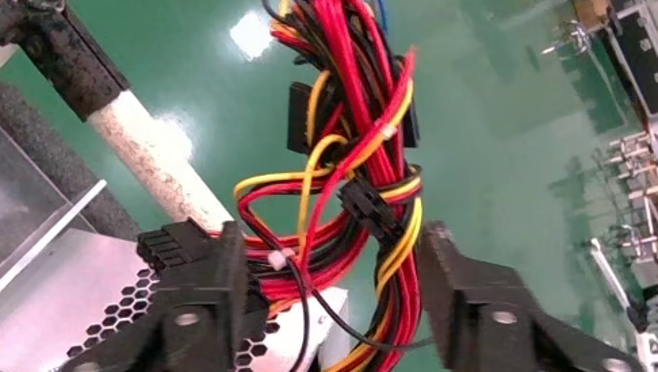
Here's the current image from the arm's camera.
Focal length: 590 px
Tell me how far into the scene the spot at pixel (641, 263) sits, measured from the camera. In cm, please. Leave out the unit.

547.7

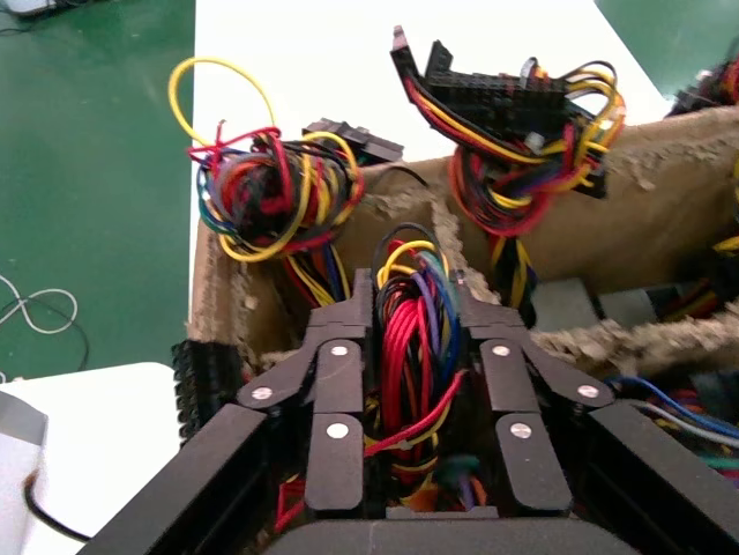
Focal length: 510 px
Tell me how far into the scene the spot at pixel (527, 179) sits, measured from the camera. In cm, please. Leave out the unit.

22.7

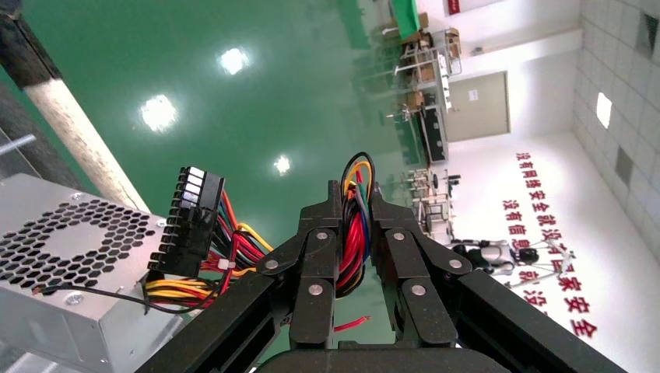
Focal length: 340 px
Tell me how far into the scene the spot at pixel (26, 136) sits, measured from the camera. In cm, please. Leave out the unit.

31.5

